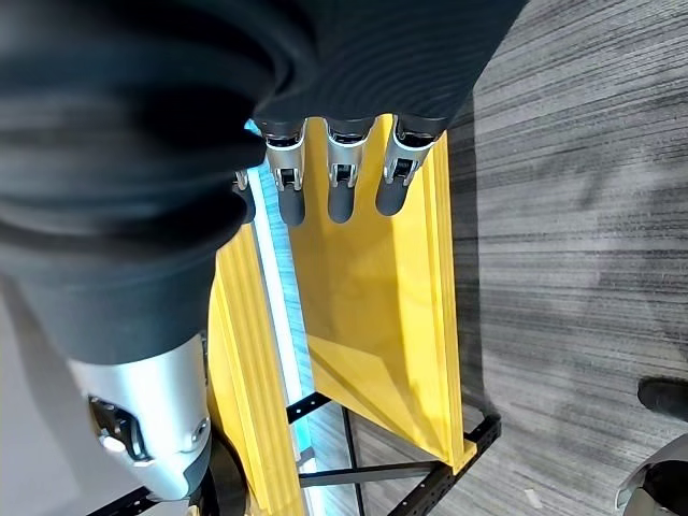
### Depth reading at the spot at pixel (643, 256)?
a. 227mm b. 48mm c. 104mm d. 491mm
d

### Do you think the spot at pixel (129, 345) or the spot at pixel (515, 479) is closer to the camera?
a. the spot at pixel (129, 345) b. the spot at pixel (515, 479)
a

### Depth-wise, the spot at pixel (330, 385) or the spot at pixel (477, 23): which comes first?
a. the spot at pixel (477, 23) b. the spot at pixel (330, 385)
a

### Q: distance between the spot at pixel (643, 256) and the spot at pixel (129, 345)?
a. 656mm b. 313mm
a

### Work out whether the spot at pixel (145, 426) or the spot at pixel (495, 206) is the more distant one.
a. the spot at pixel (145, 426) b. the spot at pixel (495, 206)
b

